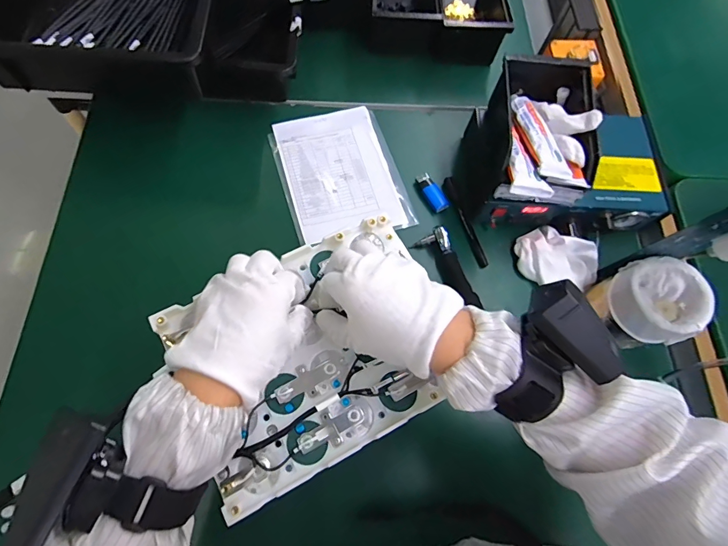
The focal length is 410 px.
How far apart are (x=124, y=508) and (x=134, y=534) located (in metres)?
0.015

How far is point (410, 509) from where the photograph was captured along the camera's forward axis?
0.434 m

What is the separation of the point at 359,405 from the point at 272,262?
0.138 m

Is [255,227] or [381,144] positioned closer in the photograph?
[255,227]

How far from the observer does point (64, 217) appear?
1.668 feet

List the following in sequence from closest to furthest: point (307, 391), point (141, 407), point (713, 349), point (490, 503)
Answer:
point (141, 407) < point (307, 391) < point (490, 503) < point (713, 349)

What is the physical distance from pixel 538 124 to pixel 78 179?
23.68 inches

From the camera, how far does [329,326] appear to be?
1.111 feet

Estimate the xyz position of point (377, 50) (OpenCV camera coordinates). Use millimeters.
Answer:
(19, -371, 682)

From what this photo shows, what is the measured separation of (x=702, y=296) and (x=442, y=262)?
0.879 ft

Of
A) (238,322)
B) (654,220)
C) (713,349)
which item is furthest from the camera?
(654,220)

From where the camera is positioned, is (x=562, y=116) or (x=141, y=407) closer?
(x=141, y=407)

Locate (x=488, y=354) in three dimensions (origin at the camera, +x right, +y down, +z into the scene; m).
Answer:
(0.078, 0.052, 0.268)

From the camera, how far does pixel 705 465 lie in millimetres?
266

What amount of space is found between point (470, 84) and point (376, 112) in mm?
156

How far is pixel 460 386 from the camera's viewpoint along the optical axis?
27.3 centimetres

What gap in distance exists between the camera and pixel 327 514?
435mm

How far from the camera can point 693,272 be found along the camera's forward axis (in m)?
0.457

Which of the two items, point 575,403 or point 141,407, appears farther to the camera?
point 575,403

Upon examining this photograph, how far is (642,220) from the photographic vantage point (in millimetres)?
549

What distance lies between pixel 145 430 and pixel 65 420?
0.042 m

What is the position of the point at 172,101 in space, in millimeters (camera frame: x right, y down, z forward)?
(-289, -257, 589)

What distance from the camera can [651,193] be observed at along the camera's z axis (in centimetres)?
53.0
